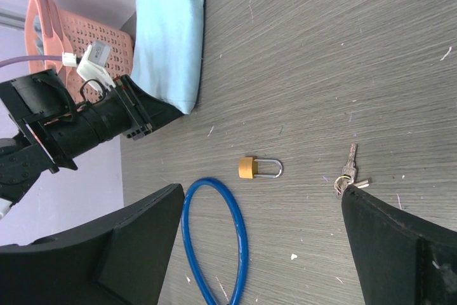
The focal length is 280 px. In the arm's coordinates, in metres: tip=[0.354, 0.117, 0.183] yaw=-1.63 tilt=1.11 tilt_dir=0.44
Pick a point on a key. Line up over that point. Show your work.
Key: at (348, 166)
Spot straight below the gripper: (380, 177)
Error right in the picture ≈ -0.032 m
Error up in the picture ≈ 0.011 m
Picture right, in the arm's axes = (cos(yaw), sin(yaw)) = (cos(-1.63), sin(-1.63)) = (-0.059, -0.998)
Picture up, in the arm's axes = (-sin(yaw), cos(yaw)) = (0.998, -0.059)
Move = error right · picture right + error up · picture up = -0.032 · (-0.059, -0.998) + 0.011 · (0.998, -0.059) = (0.013, 0.031) m
Goal = tip + move = (0.354, 0.117) + (0.013, 0.031) = (0.367, 0.148) m
Distance to move = √(0.013² + 0.031²) = 0.034 m
Lined up to begin with (within 0.02 m)? 0.034 ≥ 0.02, so no
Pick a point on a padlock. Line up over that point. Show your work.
Padlock: at (249, 168)
Spot straight below the gripper: (380, 177)
Error right in the picture ≈ -0.174 m
Error up in the picture ≈ 0.010 m
Picture right, in the arm's axes = (cos(yaw), sin(yaw)) = (cos(-1.63), sin(-1.63)) = (-0.059, -0.998)
Picture up, in the arm's axes = (-sin(yaw), cos(yaw)) = (0.998, -0.059)
Move = error right · picture right + error up · picture up = -0.174 · (-0.059, -0.998) + 0.010 · (0.998, -0.059) = (0.020, 0.173) m
Goal = tip + move = (0.354, 0.117) + (0.020, 0.173) = (0.374, 0.290) m
Distance to move = √(0.020² + 0.173²) = 0.174 m
Lined up to begin with (within 0.02 m)? 0.174 ≥ 0.02, so no
